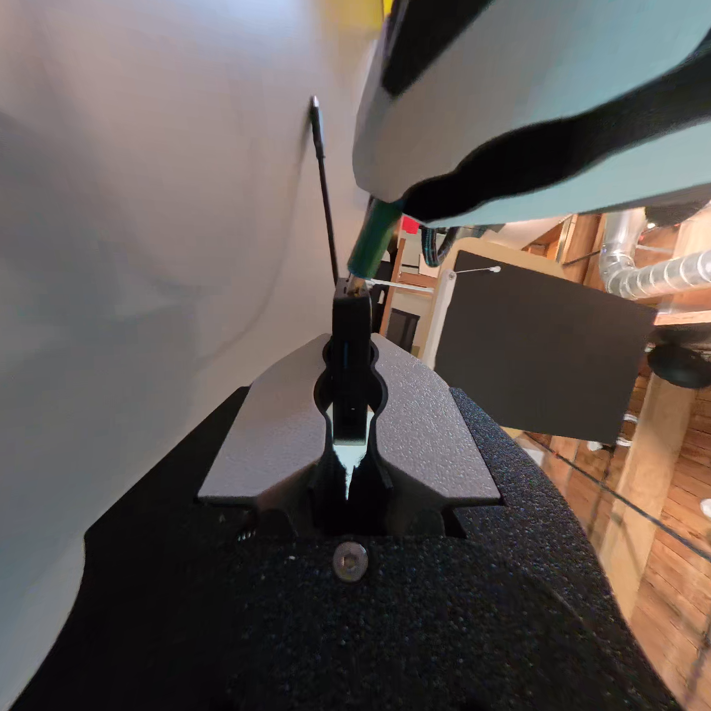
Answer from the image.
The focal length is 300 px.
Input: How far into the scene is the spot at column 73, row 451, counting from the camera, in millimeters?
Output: 89mm, roughly.
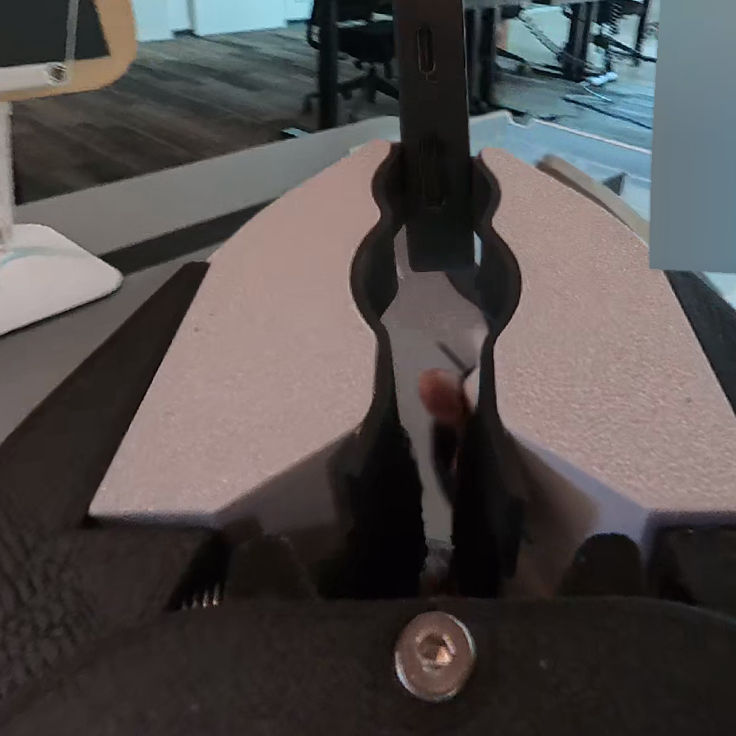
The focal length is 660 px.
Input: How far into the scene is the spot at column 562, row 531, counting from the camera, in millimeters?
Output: 74mm, roughly.
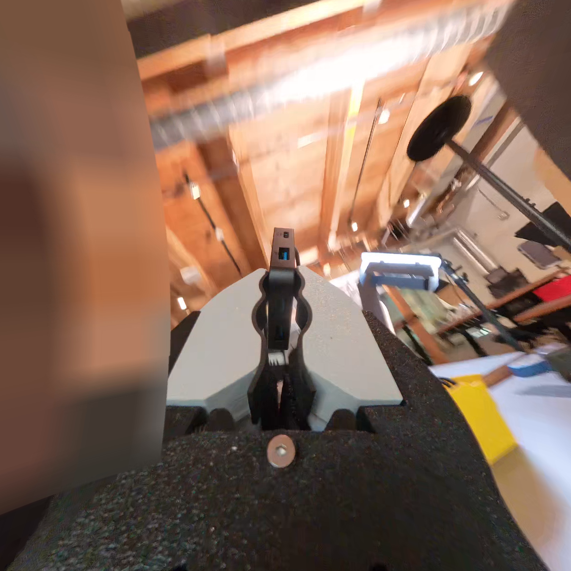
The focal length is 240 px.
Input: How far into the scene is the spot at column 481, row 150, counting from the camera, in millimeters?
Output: 4177mm, roughly.
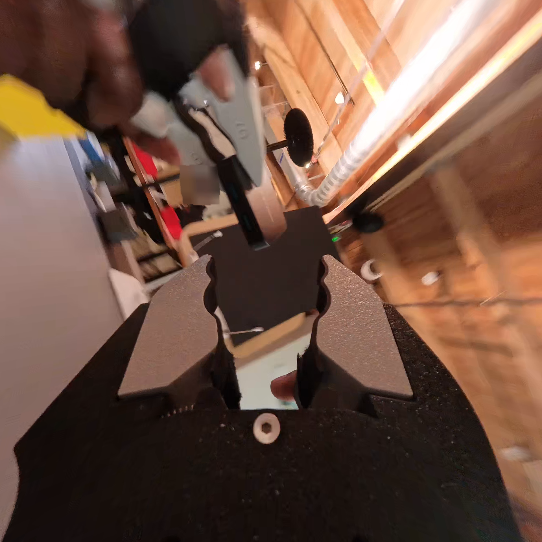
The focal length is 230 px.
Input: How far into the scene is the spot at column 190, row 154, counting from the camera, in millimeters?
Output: 141mm, roughly.
